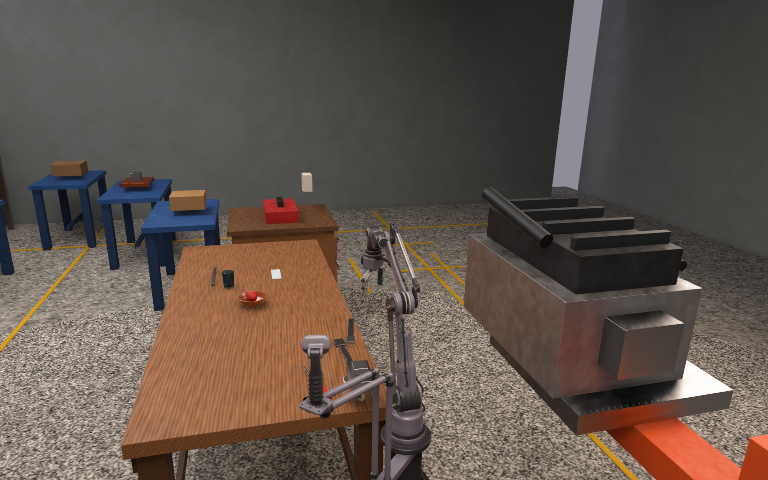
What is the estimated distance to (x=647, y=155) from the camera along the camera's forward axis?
818.2cm

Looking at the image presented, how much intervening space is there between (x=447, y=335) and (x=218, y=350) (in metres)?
2.366

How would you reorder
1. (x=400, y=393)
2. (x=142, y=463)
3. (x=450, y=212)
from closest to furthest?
1. (x=400, y=393)
2. (x=142, y=463)
3. (x=450, y=212)

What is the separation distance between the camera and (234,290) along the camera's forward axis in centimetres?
299.1

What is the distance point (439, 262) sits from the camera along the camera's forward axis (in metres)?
5.981

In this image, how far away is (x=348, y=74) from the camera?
25.263ft

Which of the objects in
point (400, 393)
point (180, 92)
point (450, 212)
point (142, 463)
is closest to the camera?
point (400, 393)

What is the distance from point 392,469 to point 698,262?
5.909 meters

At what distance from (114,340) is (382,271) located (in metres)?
3.043

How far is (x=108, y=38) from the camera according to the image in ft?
22.261

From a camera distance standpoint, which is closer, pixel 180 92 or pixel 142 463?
pixel 142 463

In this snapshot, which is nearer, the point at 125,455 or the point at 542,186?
the point at 125,455

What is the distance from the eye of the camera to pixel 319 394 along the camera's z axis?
1.205 m

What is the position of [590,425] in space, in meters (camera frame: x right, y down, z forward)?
(0.605, 0.544, 1.523)

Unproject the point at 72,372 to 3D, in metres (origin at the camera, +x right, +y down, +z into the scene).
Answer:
(-2.205, 0.938, 3.679)

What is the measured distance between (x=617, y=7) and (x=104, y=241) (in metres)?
8.602

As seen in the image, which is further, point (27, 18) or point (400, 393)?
point (27, 18)

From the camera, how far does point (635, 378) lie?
64.53 inches

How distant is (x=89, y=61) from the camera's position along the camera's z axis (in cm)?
680.6

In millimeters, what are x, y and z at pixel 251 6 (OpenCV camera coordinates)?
(-1812, -3192, 7104)

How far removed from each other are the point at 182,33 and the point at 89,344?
4653 mm

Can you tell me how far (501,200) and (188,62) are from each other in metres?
6.541

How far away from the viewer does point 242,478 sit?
9.015 feet
